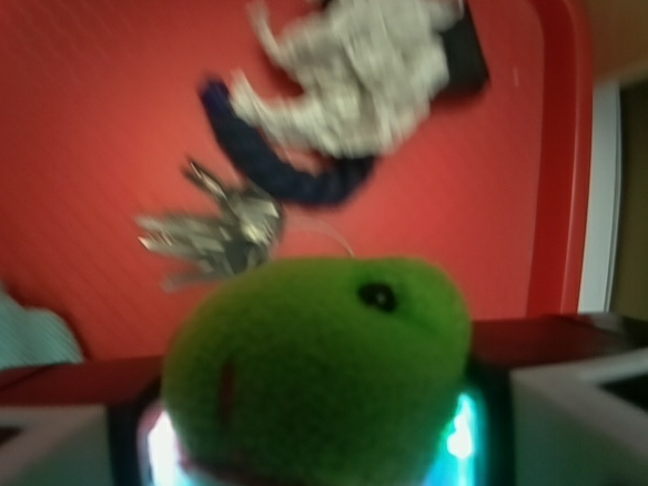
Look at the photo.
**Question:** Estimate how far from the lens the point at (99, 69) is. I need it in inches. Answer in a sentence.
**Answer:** The point at (99, 69) is at a depth of 5.7 inches.

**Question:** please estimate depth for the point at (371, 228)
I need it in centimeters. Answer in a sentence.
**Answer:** From where the picture was taken, the point at (371, 228) is about 16.9 centimeters away.

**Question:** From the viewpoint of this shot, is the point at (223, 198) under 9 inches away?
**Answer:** yes

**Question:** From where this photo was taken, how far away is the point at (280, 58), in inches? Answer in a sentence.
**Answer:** In camera coordinates, the point at (280, 58) has a depth of 5.9 inches.

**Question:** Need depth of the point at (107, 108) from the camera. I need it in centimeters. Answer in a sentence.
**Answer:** The camera is separated from the point at (107, 108) by 14.7 centimeters.

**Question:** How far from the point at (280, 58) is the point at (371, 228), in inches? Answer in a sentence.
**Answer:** A straight line from the point at (371, 228) to the point at (280, 58) would be 3.2 inches long.

